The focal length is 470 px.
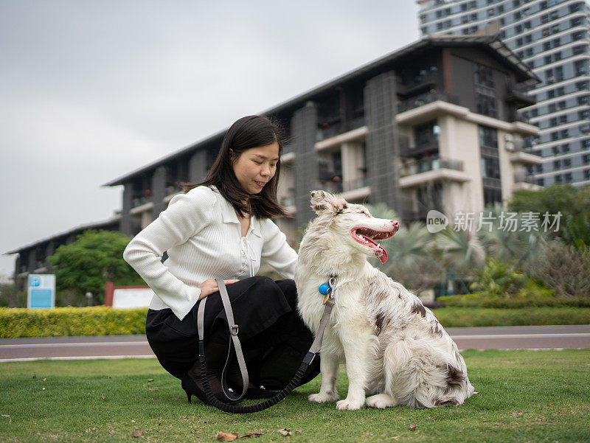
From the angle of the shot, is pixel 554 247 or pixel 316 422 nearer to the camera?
pixel 316 422

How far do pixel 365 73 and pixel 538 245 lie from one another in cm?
1939

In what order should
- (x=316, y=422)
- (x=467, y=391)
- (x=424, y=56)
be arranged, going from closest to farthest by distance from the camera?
(x=316, y=422)
(x=467, y=391)
(x=424, y=56)

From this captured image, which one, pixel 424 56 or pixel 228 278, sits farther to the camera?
pixel 424 56

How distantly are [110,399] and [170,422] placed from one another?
3.89 feet

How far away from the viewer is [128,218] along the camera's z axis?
5909 centimetres

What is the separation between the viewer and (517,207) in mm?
34312

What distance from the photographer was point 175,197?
3545 mm

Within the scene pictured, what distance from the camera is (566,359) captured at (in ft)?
22.0

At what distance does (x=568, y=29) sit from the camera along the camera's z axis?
67938mm

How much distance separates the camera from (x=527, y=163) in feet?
125

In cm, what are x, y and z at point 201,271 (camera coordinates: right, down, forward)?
(-72, 39, 366)

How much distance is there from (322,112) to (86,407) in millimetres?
39277

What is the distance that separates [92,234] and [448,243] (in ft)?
117

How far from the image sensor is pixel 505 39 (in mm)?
76375

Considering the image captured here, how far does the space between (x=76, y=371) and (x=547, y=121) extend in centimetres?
7883

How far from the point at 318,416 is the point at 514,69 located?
138 ft

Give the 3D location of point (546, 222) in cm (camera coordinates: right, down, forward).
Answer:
(1301, 8, 2441)

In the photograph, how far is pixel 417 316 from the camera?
3.29m

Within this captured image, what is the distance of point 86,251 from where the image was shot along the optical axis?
43.6 metres

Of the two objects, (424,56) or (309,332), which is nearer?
(309,332)

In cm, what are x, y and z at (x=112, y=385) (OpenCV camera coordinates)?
(-178, 160, 461)

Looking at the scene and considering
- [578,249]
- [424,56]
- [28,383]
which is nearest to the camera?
[28,383]
